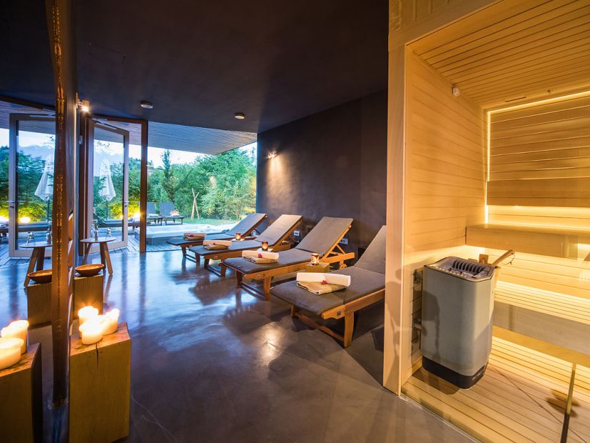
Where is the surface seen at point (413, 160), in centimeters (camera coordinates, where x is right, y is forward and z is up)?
(83, 188, 43)

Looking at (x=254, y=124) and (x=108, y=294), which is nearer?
(x=108, y=294)

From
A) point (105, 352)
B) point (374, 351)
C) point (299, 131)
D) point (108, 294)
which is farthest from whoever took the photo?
point (299, 131)

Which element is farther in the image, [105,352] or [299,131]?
[299,131]

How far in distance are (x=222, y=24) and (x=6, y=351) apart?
305 centimetres

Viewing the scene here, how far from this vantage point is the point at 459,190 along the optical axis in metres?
2.49

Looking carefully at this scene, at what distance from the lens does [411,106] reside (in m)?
1.84

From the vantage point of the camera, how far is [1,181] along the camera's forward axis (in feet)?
16.0

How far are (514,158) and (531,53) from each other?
1.23m

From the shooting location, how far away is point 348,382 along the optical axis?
1885 mm

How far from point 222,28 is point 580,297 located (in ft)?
13.8

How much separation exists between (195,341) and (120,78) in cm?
402

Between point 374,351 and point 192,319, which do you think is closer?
point 374,351

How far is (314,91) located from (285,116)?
144 centimetres

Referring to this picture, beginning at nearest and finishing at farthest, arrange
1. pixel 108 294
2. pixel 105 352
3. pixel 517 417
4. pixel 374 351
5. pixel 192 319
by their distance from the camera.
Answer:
pixel 105 352 → pixel 517 417 → pixel 374 351 → pixel 192 319 → pixel 108 294

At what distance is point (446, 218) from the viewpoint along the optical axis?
2.32 m

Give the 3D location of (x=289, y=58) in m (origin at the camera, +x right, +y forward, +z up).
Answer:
(-0.08, 3.34, 2.05)

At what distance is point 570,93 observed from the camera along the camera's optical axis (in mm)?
2454

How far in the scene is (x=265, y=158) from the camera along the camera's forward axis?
704 cm

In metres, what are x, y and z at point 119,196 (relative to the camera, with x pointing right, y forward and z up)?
(-4.20, 6.32, 0.60)

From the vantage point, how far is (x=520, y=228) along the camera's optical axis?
2524mm

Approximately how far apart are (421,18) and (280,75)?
2497 millimetres

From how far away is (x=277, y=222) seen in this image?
579 centimetres
